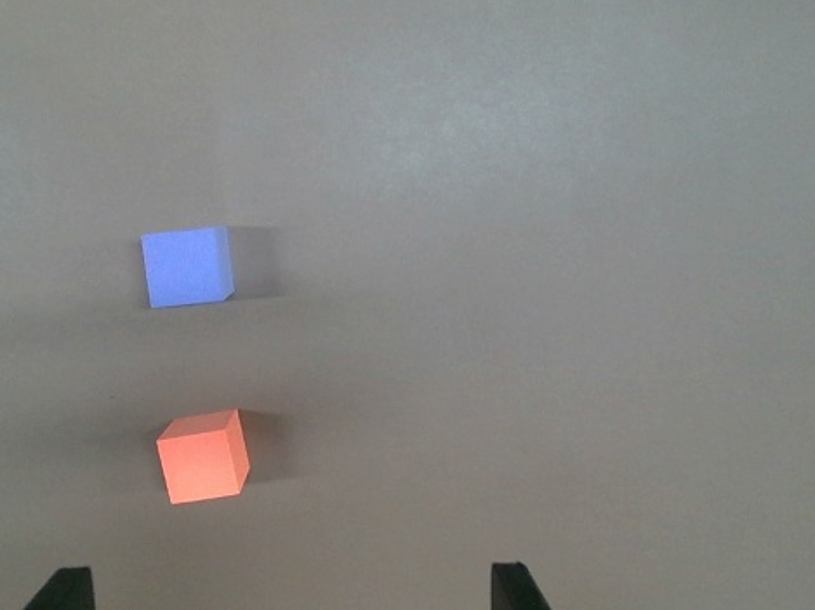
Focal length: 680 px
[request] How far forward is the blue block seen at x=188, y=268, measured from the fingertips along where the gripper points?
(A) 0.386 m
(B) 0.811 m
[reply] (A) 0.386 m
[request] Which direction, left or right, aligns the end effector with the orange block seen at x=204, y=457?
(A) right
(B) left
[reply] (B) left
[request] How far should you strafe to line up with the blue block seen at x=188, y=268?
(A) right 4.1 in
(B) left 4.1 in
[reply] (B) left 4.1 in
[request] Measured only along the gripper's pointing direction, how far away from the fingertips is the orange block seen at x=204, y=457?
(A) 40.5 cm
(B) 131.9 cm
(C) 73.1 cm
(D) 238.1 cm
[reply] (A) 40.5 cm
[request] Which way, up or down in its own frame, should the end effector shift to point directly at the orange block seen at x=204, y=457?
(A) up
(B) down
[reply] (B) down
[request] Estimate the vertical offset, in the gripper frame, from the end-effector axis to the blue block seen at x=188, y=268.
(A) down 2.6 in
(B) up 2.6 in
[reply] (B) up 2.6 in
